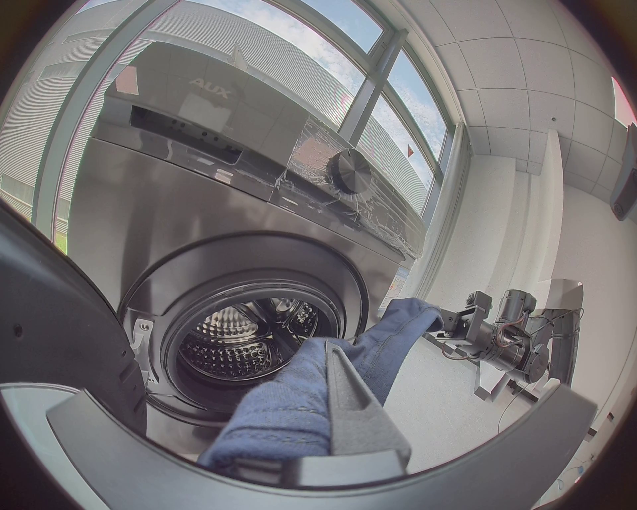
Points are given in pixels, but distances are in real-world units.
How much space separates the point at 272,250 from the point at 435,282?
97.36 inches

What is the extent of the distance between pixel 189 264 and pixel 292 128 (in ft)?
0.593

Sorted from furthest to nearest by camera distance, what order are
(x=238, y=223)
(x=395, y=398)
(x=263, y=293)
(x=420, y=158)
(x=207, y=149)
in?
(x=420, y=158), (x=395, y=398), (x=263, y=293), (x=238, y=223), (x=207, y=149)

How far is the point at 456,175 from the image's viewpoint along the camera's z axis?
1634 mm

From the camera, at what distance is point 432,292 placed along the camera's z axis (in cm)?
202.2

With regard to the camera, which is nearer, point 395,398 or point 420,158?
point 395,398

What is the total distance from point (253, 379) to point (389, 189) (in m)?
0.506

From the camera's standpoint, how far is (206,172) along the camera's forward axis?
133 mm

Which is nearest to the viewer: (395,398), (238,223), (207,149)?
(207,149)

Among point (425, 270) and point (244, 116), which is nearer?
point (244, 116)

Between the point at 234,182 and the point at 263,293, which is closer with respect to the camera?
the point at 234,182

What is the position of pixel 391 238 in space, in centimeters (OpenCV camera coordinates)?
(13.2, -3.0, 29.4)

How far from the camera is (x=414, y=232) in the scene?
0.341 m

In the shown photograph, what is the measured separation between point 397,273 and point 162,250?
0.404 metres

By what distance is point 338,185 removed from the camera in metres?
0.201

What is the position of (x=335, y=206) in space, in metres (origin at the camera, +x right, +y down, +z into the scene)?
(0.021, -0.061, 0.214)

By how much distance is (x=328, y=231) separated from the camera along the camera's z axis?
0.738 ft

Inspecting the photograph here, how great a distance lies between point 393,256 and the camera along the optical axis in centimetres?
32.6

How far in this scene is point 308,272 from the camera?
0.803 ft

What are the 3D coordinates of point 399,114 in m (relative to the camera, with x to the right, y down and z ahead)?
(0.688, -1.192, 1.120)

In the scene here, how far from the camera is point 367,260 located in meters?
0.288

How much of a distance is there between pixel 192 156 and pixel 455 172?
8.003 ft

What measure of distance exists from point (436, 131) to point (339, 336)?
2469mm
